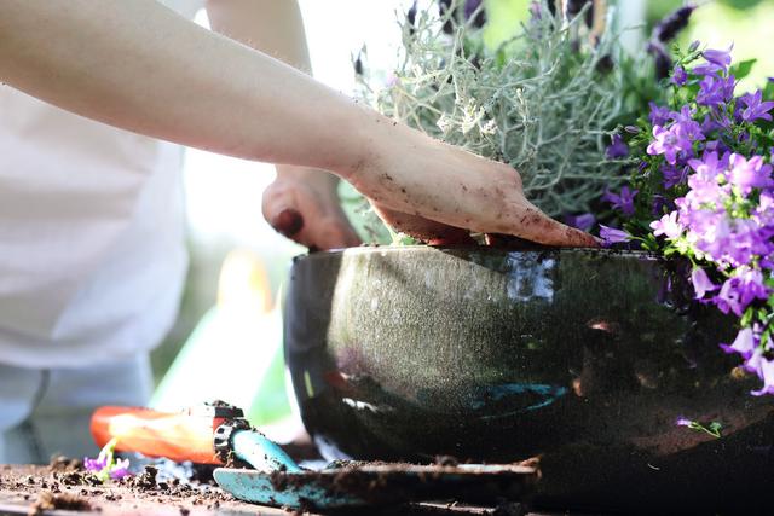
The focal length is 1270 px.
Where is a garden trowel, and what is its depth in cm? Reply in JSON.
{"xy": [283, 473], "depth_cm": 73.5}
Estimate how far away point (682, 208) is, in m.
0.74
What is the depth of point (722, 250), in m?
0.71
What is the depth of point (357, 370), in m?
0.84
